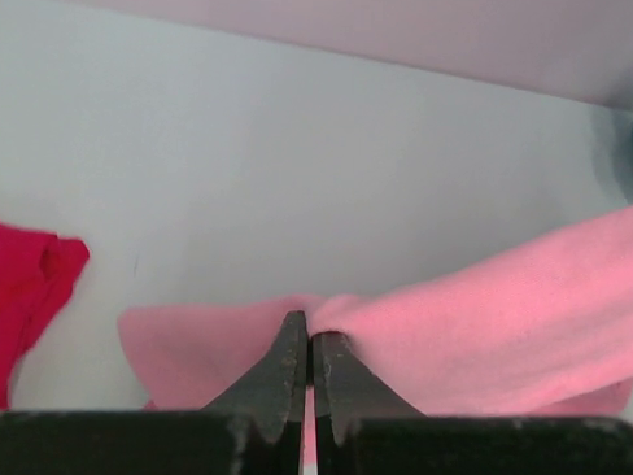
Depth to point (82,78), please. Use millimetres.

626 millimetres

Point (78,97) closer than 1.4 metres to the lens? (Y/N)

Y

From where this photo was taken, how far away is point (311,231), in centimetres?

58 centimetres

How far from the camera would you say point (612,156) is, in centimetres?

77 centimetres

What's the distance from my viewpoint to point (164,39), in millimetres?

692 millimetres

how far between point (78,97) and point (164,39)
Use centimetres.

15 centimetres

